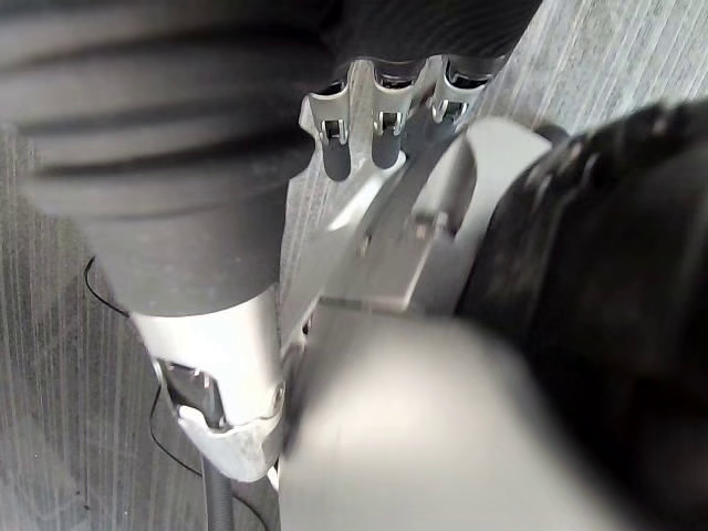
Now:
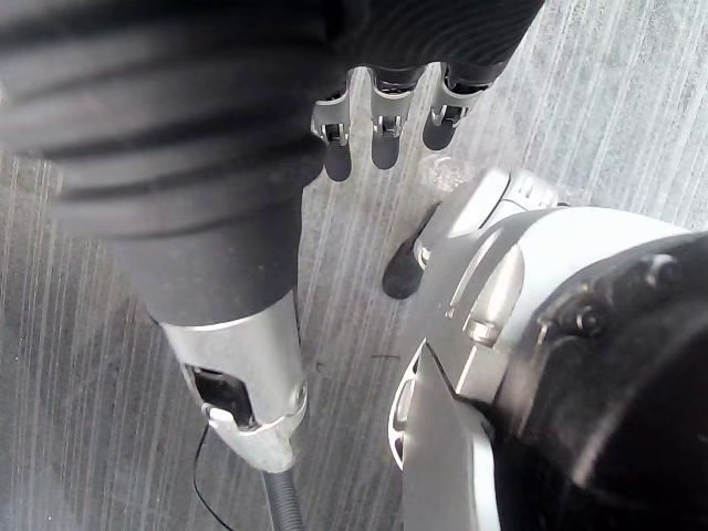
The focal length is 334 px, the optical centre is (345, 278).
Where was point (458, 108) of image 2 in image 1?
on the gripper
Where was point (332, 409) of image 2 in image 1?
hidden
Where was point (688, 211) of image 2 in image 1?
hidden
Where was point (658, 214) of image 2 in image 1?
hidden
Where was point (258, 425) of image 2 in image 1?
on the gripper
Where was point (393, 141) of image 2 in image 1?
on the gripper
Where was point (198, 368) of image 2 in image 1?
on the gripper
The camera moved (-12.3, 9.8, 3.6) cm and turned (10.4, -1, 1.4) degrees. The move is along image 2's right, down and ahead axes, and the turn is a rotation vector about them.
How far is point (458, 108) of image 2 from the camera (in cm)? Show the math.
Same point in image 1: it moves with the camera, so can't triangulate
Depth ≈ 17.6 cm
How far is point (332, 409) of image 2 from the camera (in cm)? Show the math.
Same point in image 1: hidden, so can't triangulate
Depth ≈ 66.9 cm
